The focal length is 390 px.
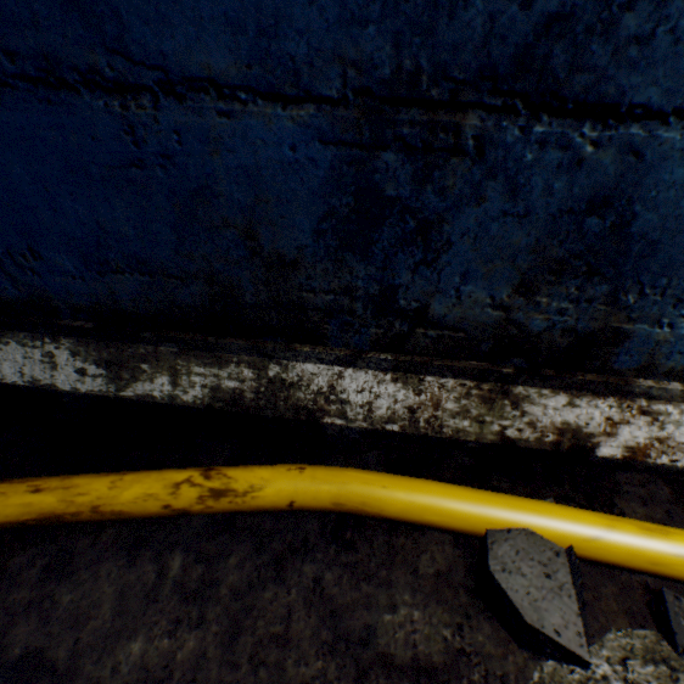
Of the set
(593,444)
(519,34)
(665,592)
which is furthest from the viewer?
(593,444)

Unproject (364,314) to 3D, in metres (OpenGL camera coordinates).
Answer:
(0.04, 0.05, -0.79)

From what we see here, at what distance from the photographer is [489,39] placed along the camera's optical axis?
53cm

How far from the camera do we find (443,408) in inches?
32.5

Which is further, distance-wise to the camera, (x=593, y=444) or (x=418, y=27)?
(x=593, y=444)

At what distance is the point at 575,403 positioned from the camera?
2.63 ft

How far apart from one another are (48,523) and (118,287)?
465mm

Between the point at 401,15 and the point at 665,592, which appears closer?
the point at 401,15

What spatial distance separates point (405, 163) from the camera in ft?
2.04

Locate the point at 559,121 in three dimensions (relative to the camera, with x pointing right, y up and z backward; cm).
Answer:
(31, 31, -57)

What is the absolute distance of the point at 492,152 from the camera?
0.60 metres

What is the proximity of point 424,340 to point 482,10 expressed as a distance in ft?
1.67

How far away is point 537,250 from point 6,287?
1104mm

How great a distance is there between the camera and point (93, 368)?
2.94ft

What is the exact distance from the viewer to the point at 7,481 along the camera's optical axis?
68 cm

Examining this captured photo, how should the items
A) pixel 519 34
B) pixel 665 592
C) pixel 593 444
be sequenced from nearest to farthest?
1. pixel 519 34
2. pixel 665 592
3. pixel 593 444

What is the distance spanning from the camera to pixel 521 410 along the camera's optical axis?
2.66 feet

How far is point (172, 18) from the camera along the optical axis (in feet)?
1.83

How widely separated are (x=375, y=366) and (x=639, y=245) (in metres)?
0.50

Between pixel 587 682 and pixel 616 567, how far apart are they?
0.20 m

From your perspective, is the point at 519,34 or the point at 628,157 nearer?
the point at 519,34

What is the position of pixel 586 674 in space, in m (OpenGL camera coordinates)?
(0.33, -0.45, -0.51)

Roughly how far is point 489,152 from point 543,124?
3.0 inches
